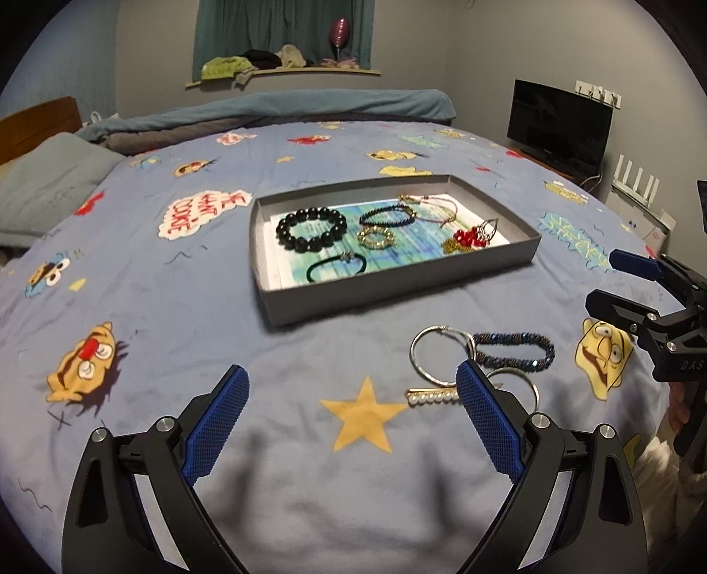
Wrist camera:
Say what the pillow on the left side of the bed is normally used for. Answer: Resting the head while sleeping
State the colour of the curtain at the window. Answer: The curtain is dark green-teal.
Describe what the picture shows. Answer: A gripper reaches over a bed with a cartoon-print sheet, where bracelets and other jewellery lie in and beside a shallow open box.
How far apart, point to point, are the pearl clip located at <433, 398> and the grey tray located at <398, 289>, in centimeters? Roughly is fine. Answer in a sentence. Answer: Between the pearl clip located at <433, 398> and the grey tray located at <398, 289>, the distance is 9 centimetres.
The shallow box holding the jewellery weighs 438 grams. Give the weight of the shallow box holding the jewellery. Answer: 438 grams
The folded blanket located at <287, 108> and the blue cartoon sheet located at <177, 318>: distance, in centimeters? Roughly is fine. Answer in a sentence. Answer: From the folded blanket located at <287, 108> to the blue cartoon sheet located at <177, 318> it is 110 centimetres.
